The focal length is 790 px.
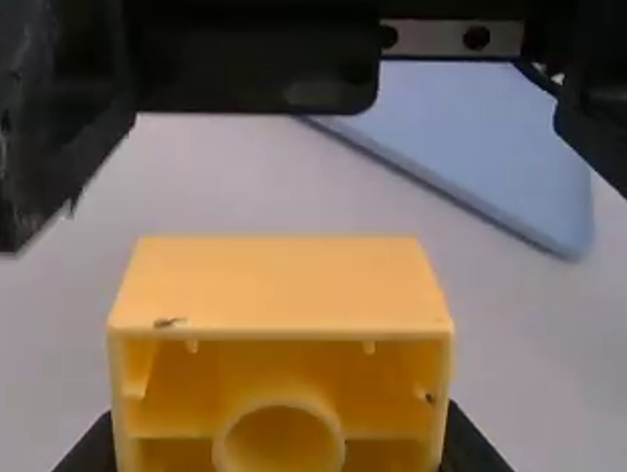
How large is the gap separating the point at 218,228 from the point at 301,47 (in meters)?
0.284

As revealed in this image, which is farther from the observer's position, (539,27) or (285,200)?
(285,200)

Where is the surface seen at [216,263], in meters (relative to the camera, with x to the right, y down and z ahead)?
(-0.011, 0.003, 0.088)

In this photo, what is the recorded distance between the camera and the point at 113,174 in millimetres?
426

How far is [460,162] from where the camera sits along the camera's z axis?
58.1 cm

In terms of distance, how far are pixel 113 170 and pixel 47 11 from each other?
340 millimetres

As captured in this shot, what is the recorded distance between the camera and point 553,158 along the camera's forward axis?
0.649m

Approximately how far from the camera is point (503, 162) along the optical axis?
1.999 feet

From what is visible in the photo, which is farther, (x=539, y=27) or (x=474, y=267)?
(x=474, y=267)

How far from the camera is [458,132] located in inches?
24.16

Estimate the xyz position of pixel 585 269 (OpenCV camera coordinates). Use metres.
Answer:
(0.189, 0.022, 0.561)

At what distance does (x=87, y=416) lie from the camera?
314 millimetres

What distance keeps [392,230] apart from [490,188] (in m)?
0.112

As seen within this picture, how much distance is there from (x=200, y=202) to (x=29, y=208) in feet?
1.139

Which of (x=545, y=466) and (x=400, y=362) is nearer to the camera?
(x=400, y=362)

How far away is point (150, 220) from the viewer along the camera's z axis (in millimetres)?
410

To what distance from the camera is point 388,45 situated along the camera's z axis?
16.0 centimetres

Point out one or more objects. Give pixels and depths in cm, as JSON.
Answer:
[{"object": "yellow block", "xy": [283, 287], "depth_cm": 8.3}]
